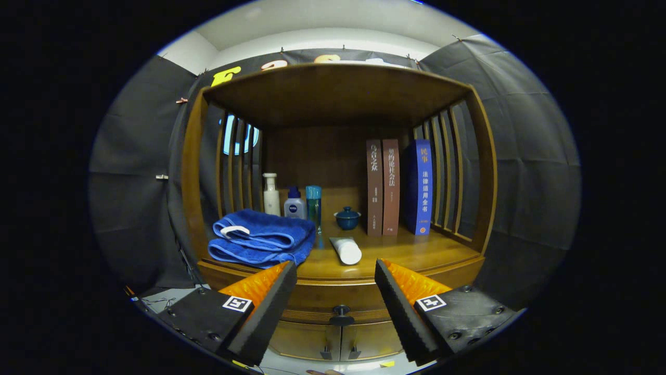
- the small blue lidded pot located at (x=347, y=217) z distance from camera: 43.7 centimeters
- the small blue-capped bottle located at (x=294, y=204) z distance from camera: 45.8 centimeters
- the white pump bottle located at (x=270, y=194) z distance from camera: 43.6 centimeters
